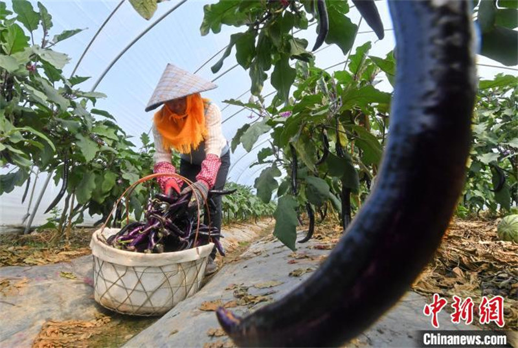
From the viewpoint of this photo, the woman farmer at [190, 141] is 238 cm away.
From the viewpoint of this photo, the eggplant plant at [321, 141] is 196 cm away.
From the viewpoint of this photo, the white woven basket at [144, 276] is 188 cm away.
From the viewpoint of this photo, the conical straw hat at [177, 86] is 233 cm away.
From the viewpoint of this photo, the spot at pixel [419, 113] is 59 cm away.
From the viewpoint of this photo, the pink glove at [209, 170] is 228 cm away.
